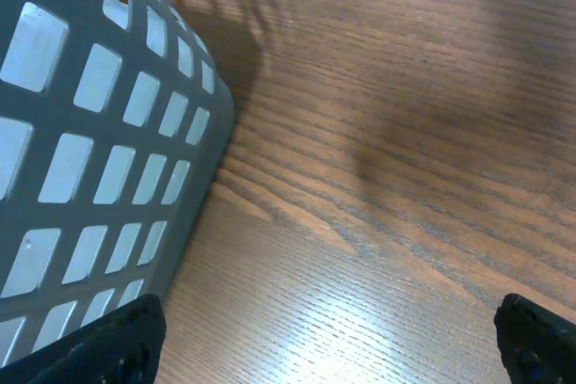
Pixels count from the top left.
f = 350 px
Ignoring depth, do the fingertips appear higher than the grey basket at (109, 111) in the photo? no
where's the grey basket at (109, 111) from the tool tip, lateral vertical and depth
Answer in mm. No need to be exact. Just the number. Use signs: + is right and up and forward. (-77, 44, 53)
